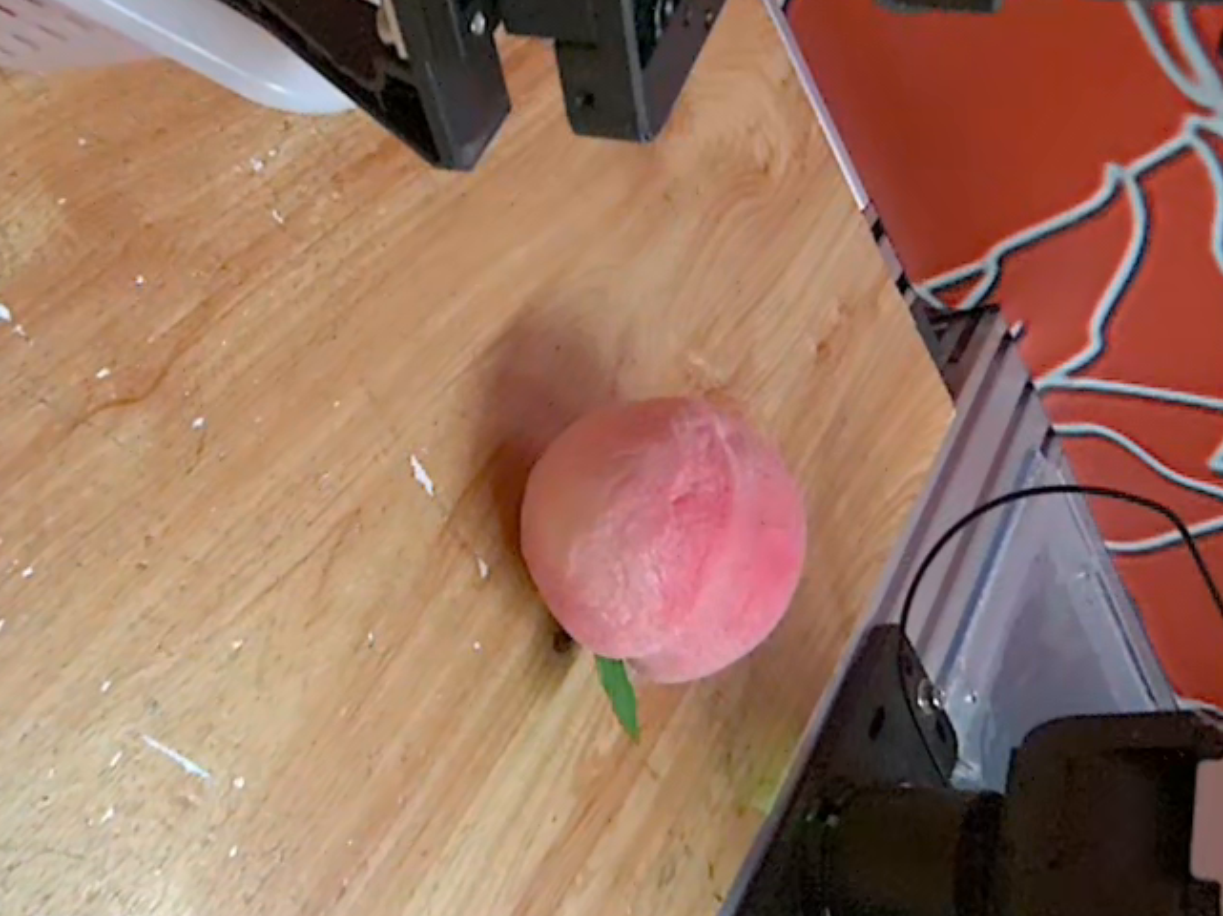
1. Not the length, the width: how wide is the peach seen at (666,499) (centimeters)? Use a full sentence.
For the peach seen at (666,499), the width is 7.8 centimeters.
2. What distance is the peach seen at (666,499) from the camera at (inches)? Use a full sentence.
The camera is separated from the peach seen at (666,499) by 13.9 inches.
